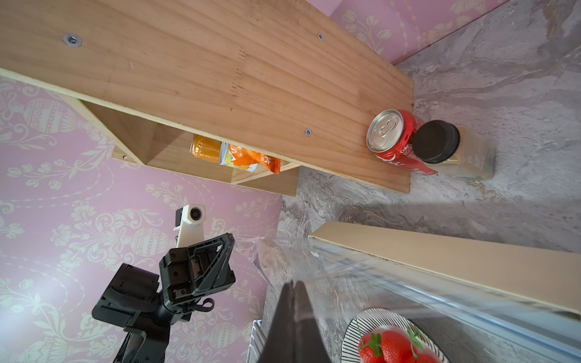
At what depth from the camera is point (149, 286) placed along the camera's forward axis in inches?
12.79

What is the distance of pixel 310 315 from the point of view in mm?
75

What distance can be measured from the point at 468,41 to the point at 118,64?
44.4 centimetres

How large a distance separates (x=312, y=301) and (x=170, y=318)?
0.260 metres

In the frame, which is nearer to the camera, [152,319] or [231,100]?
[231,100]

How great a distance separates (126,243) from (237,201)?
1.110 feet

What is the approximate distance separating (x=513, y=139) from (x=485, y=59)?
0.119 metres

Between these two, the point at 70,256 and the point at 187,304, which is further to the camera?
the point at 70,256

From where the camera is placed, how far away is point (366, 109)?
306 millimetres

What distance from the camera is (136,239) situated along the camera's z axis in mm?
601

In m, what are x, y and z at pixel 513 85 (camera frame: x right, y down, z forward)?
(0.275, -0.106, 0.250)

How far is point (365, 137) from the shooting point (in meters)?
0.300

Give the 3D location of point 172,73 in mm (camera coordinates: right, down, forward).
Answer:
(-107, -88, 184)

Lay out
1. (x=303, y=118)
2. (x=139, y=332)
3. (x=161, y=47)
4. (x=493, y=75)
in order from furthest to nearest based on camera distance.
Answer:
(x=139, y=332) > (x=493, y=75) > (x=303, y=118) > (x=161, y=47)

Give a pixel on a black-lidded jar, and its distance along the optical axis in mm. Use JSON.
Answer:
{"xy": [440, 146], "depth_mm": 212}

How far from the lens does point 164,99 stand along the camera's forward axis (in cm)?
17.9

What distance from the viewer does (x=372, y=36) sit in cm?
38.4

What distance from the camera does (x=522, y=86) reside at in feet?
0.801
